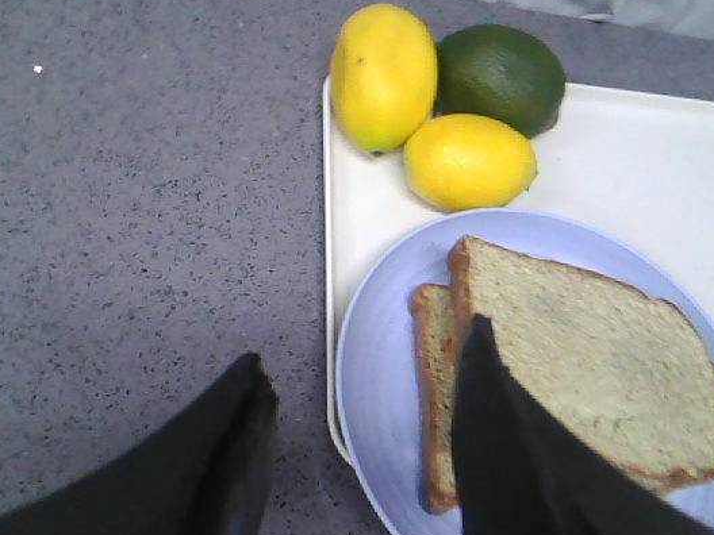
depth of the spot at (180, 361): 335mm
viewer distance to the spot at (638, 77): 502mm
the spot at (230, 508) depth (from camera): 90mm
measured depth of the spot at (576, 465): 85mm
range the spot at (180, 361) to the spot at (559, 20): 383mm
the spot at (622, 187)-the spot at (184, 499) closer to camera: The spot at (184, 499)
